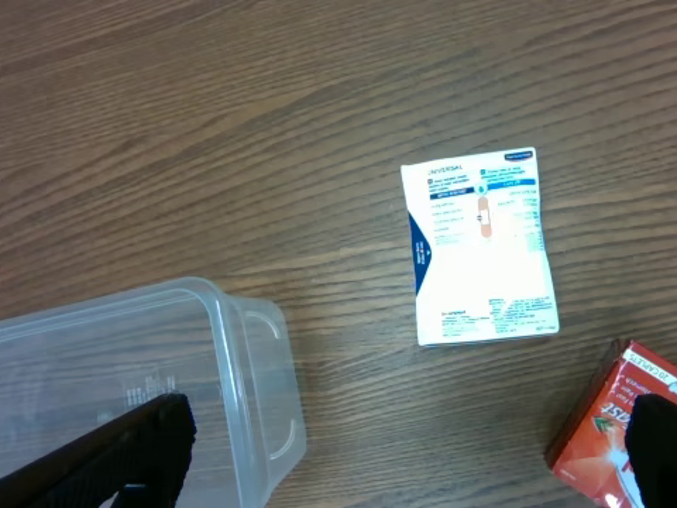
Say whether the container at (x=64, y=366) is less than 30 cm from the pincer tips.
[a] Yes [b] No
b
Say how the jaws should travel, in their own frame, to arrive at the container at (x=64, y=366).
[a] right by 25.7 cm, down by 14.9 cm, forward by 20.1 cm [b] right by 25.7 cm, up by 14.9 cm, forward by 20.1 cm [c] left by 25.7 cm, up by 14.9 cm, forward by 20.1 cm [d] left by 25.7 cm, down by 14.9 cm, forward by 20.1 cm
d
